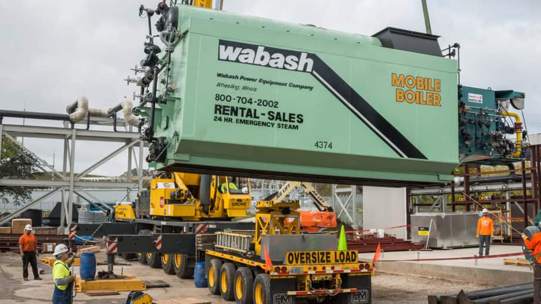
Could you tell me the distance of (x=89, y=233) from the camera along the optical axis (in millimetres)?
16912

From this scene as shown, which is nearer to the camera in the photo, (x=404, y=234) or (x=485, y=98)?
(x=485, y=98)

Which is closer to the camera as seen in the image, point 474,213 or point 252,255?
point 252,255

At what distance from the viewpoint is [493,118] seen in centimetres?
1058

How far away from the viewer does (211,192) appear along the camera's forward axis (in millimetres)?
17596

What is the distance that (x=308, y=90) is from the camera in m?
9.14

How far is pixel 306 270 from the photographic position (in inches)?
406

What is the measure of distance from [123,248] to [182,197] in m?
4.23

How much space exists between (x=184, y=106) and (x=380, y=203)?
78.0 feet

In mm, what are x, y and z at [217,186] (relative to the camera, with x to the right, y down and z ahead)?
(-1682, 1093, 17422)

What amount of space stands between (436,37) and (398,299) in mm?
6351

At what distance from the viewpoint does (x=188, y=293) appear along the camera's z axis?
14112 millimetres

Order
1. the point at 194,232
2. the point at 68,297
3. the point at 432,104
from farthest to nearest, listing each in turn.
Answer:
the point at 194,232, the point at 432,104, the point at 68,297

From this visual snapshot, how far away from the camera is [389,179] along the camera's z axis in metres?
9.96

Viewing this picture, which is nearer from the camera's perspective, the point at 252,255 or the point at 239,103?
the point at 239,103

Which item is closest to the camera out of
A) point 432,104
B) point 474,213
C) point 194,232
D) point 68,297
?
point 68,297

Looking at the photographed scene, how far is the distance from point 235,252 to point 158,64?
4.65 metres

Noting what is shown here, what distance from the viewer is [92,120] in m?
30.4

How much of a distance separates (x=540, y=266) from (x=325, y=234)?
14.3 ft

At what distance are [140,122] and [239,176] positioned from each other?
6.82 feet

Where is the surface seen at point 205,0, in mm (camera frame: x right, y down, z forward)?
(-1967, -4609, 16409)

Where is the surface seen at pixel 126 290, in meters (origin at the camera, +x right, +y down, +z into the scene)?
(-3.68, 3.55, 14.11)

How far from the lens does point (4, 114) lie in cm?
2993
